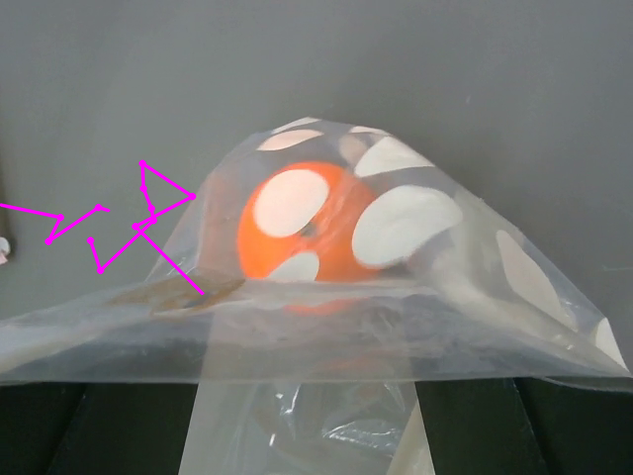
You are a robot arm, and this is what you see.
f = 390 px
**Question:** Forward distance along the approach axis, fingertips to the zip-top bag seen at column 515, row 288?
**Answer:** 1.1 inches

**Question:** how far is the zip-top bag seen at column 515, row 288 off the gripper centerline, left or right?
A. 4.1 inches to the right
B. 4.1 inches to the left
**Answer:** A.

